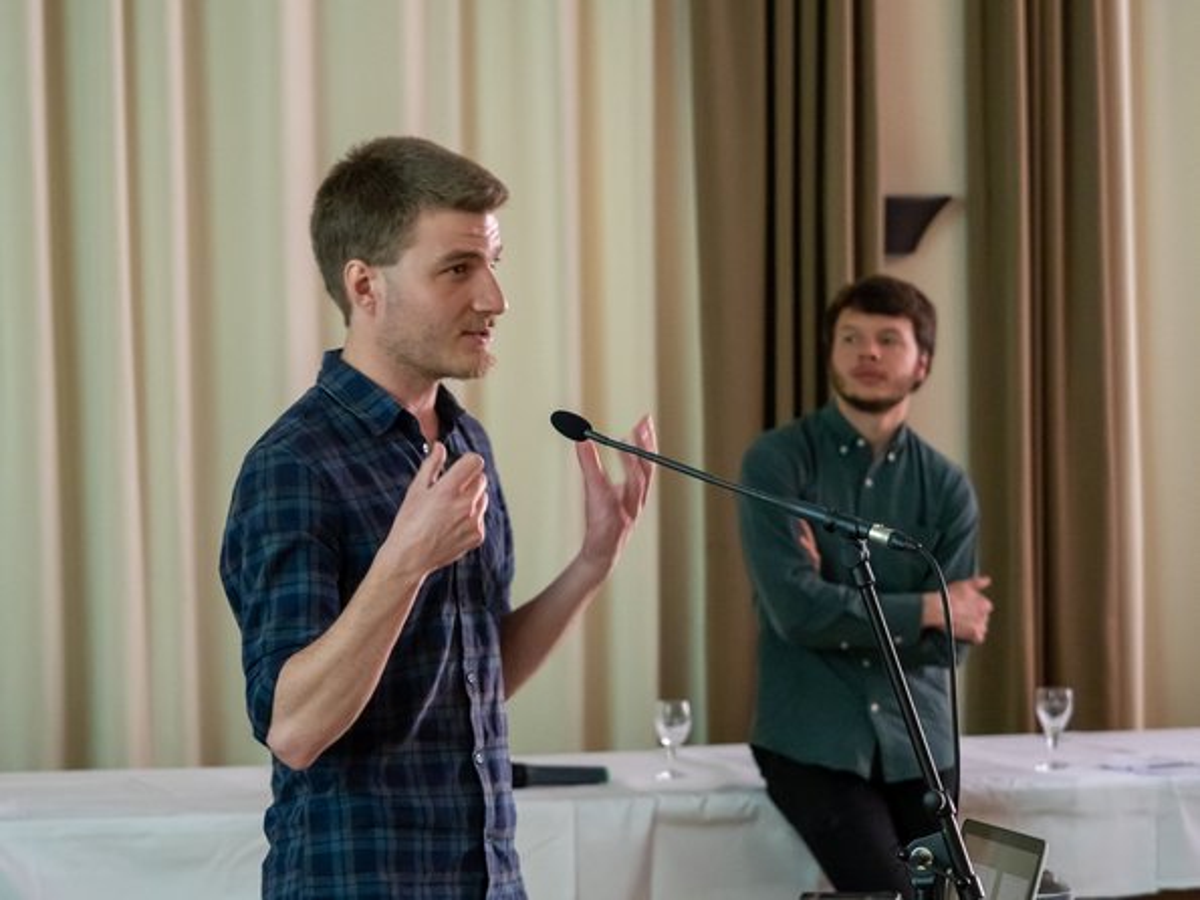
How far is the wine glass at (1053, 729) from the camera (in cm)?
703.9
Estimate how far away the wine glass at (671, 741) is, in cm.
669.1
